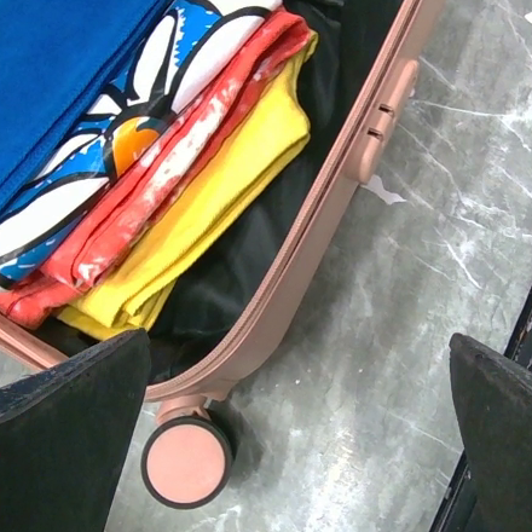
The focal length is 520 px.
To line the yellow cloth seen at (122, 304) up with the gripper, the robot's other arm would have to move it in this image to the right.
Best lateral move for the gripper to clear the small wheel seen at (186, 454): right.
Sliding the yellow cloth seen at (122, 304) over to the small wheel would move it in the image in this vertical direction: down.
